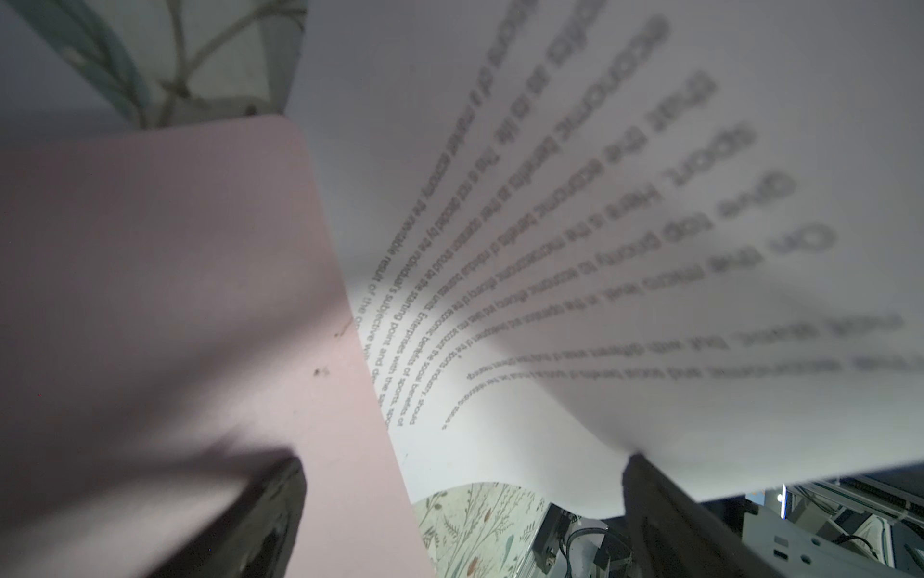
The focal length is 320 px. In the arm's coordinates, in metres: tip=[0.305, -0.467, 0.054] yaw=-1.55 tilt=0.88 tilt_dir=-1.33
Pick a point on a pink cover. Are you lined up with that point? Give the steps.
Pink cover: pixel (181, 358)
Going straight down, the gripper lands at: (376, 417)
Offset right in the image ~ -0.048 m
Offset up in the image ~ 0.043 m
Image right, in the arm's axes = (cos(yaw), sin(yaw)) = (cos(-1.55), sin(-1.55)) = (0.021, -1.000)
Image up, in the arm's axes = (-sin(yaw), cos(yaw)) = (1.000, 0.021)
Move = offset right * image right + offset up * image up = -0.048 * (0.021, -1.000) + 0.043 * (1.000, 0.021) = (0.042, 0.049) m
Target = tip + move = (0.305, -0.467) + (0.042, 0.049) = (0.347, -0.418) m
Length of the move = sqrt(0.042**2 + 0.049**2) = 0.065 m
Lined up (within 0.02 m)? 0.065 >= 0.02, so no
